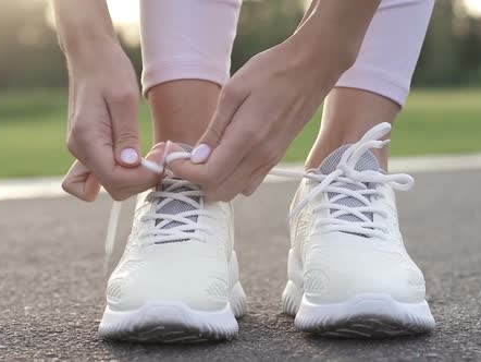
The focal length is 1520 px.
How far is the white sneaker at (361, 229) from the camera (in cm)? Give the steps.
Edge pixels: (377, 124), (377, 336)
Actual span across the view ~ 15.2 cm
Span in the image = 336 - 124 = 212 px
Distance from the camera = focal length * actual span / span in the image = 1520 * 15.2 / 212 = 109.0 cm
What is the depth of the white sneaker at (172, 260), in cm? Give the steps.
Edge pixels: (172, 179), (172, 342)
Actual span across the view ~ 11.3 cm
Span in the image = 342 - 179 = 163 px
Distance from the camera = focal length * actual span / span in the image = 1520 * 11.3 / 163 = 105.4 cm
